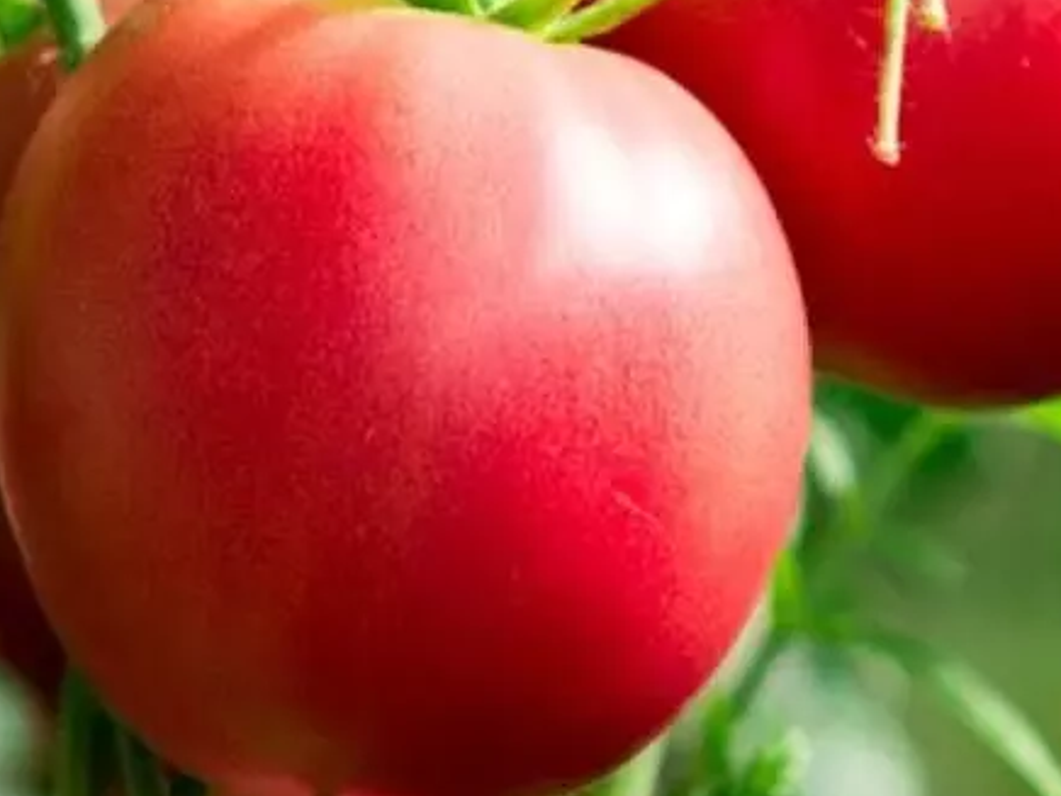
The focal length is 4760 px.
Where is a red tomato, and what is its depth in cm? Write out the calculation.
Position in the image: (390, 395)
Endpoints: (144, 6), (619, 758)
Span in the image = sqrt((619 - 144)^2 + (758 - 6)^2) = 889 px
Real span ≈ 7.7 cm
Depth = focal length * real span / span in the image = 4760 * 7.7 / 889 = 41.2 cm
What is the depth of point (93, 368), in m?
0.41
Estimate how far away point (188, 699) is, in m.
0.41
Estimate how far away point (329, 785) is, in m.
0.41
